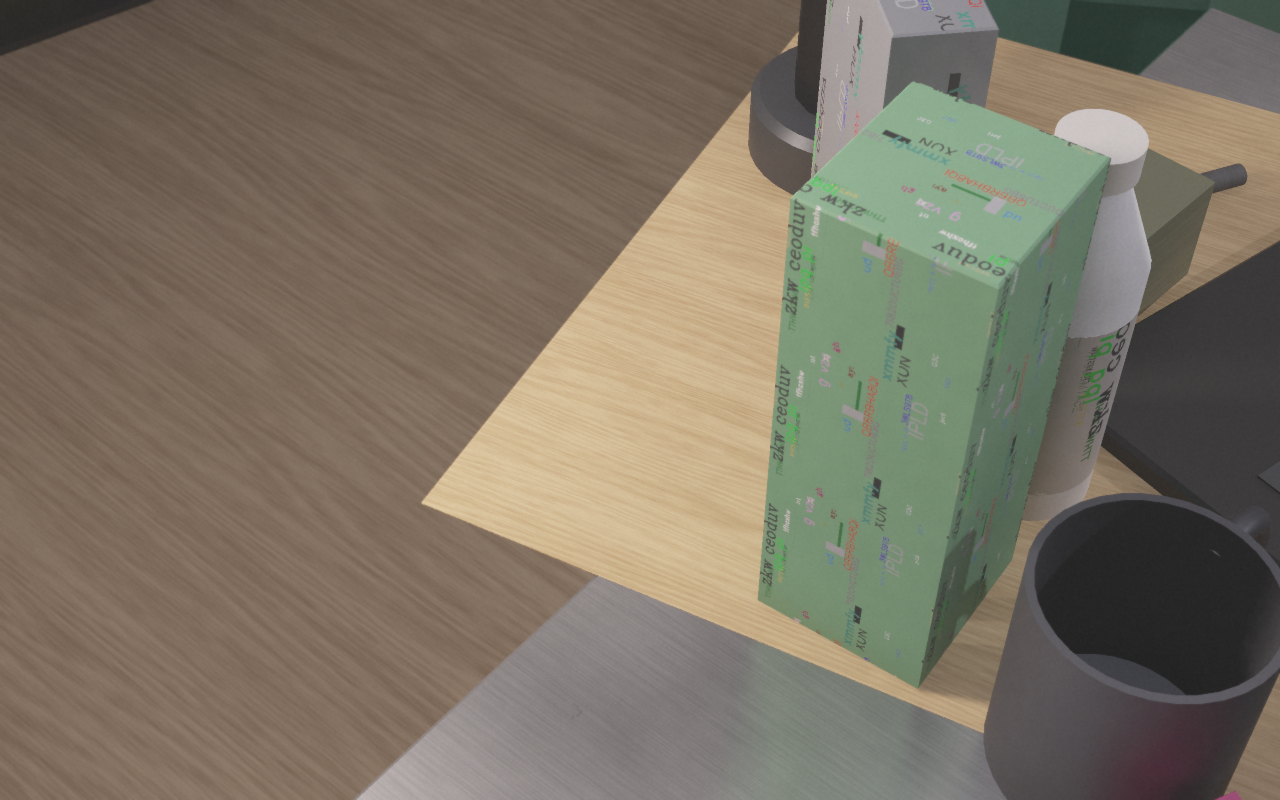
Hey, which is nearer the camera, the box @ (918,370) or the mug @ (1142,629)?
The nearer to the camera, of the box @ (918,370) and the mug @ (1142,629), is the box.
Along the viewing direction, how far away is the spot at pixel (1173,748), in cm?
Along the camera's viewing axis, the spot at pixel (1173,748) is 50.9 cm out.
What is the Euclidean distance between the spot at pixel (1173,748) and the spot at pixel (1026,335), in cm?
The spot at pixel (1173,748) and the spot at pixel (1026,335) sit about 13.1 cm from each other.
